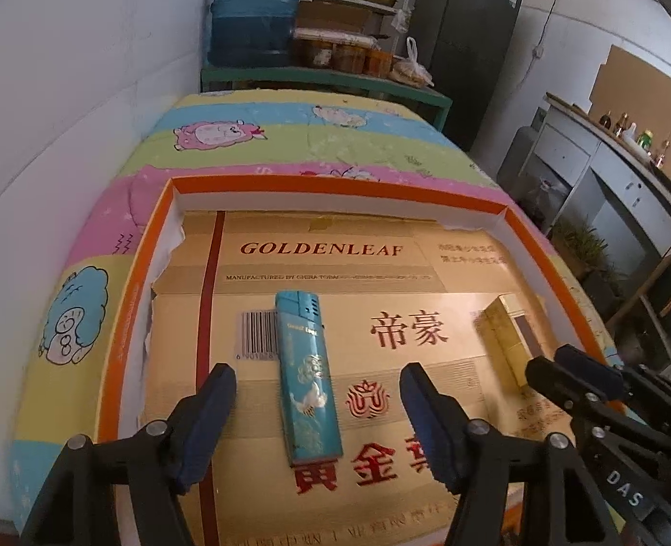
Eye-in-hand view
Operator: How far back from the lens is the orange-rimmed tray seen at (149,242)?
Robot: About 144 millimeters.
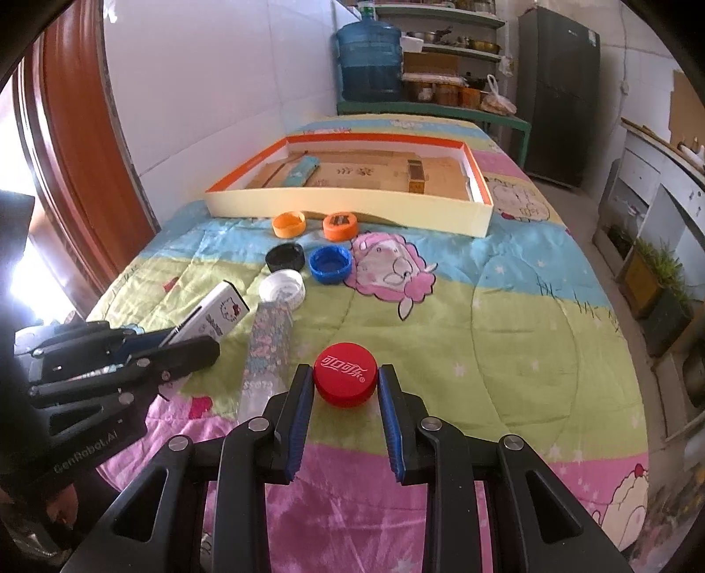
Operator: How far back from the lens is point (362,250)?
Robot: About 216 millimeters.
